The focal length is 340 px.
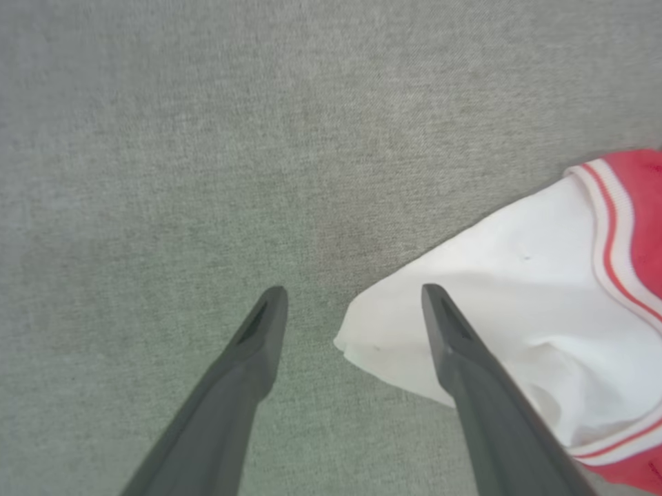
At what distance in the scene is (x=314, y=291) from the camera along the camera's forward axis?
141 millimetres

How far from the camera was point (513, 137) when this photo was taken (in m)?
0.138

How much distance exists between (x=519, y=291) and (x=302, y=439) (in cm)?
10.8

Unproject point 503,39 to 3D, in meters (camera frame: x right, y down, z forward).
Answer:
(0.076, -0.092, 0.139)

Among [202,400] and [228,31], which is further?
[228,31]

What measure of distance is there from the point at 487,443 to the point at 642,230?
0.123 meters

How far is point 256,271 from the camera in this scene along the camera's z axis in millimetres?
142

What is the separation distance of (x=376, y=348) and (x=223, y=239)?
0.076m

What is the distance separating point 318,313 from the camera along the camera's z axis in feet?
0.463

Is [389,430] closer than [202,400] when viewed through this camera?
No

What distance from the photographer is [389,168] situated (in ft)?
0.460

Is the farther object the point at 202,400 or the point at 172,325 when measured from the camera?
the point at 172,325

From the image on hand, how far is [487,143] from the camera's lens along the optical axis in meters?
0.138

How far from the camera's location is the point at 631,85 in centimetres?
13.6

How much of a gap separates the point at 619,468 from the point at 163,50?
0.250m

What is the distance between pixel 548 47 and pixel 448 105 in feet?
0.177

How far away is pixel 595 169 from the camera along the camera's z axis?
13.2cm

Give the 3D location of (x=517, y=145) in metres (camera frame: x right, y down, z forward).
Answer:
(0.079, -0.044, 0.138)

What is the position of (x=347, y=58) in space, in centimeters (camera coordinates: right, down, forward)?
(0.7, -8.1, 14.3)

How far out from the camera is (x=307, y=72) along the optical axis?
0.470 feet

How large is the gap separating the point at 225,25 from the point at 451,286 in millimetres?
147
